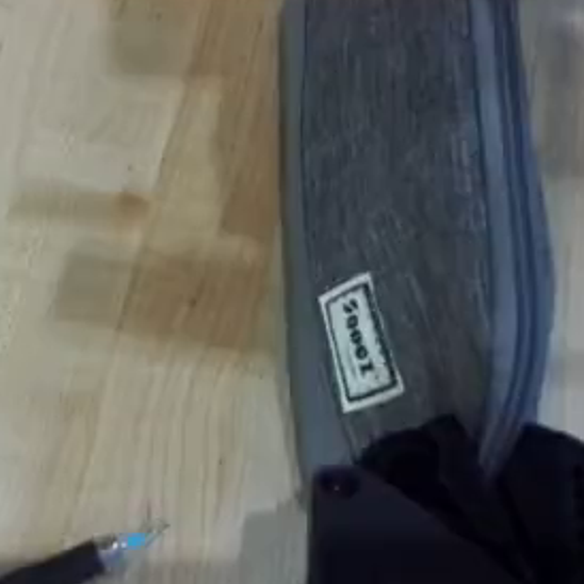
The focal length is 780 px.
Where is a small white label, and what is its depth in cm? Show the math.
Location: (352, 344)
Edge pixels: (339, 284), (375, 406)
Span in the image = √((375 − 339)² + (406 − 284)²) = 127 px
Actual span ≈ 3.8 cm
Depth = focal length × actual span ÷ span in the image = 780 × 3.8 ÷ 127 = 23.3 cm
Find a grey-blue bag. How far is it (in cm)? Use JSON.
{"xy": [406, 265], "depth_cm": 20.9}
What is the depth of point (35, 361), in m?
0.252
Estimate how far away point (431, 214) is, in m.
0.202
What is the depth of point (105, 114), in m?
0.286
